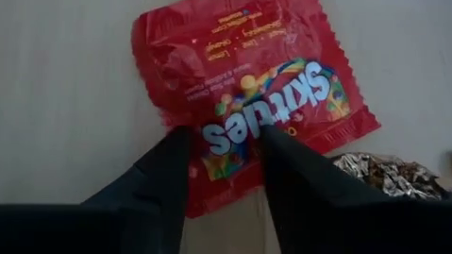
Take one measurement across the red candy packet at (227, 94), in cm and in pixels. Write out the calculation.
Actual span ≈ 7.2 cm
Edges: (163, 117), (343, 54)
Span in the image = sqrt((343 - 163)^2 + (117 - 54)^2) = 191 px
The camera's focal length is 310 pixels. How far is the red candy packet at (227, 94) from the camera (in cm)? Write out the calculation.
Depth = focal length * actual span / span in the image = 310 * 7.2 / 191 = 11.7 cm
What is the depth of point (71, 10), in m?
0.113
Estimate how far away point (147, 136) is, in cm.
10.5
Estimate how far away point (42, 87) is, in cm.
10.4
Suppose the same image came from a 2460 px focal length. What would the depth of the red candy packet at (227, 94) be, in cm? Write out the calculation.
Depth = focal length * actual span / span in the image = 2460 * 7.2 / 191 = 92.7 cm
